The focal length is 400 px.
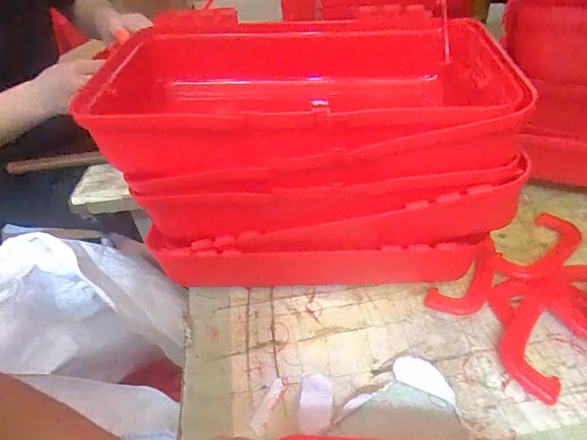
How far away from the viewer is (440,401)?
34.1 cm

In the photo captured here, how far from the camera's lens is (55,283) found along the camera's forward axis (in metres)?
0.63

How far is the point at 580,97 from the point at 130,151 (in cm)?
46.0

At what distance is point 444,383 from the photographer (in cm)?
34.8

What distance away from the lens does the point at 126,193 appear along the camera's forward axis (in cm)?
59.8

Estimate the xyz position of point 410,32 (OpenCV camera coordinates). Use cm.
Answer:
(13.7, -21.9, 46.7)

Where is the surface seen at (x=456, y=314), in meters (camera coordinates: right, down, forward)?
(0.166, 0.096, 0.408)

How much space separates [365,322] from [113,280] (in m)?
0.40

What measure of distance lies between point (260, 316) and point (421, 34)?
373 mm

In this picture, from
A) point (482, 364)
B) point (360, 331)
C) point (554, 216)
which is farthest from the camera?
point (554, 216)

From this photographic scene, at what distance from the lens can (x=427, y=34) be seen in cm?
46.7

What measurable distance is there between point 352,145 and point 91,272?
0.48 m

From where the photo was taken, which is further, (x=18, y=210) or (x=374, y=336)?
(x=18, y=210)

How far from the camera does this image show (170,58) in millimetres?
512

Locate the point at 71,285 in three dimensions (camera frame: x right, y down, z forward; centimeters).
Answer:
(-35.5, 10.5, 64.0)

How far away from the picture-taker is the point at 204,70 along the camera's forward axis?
1.760 ft

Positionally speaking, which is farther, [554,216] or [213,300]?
[554,216]

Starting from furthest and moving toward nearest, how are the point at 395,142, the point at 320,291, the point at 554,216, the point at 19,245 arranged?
the point at 19,245
the point at 554,216
the point at 320,291
the point at 395,142

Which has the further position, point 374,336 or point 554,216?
point 554,216

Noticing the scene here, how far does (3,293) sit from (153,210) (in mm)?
344

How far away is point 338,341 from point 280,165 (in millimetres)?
189

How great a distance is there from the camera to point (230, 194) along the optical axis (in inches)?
13.87

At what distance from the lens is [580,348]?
0.37 metres
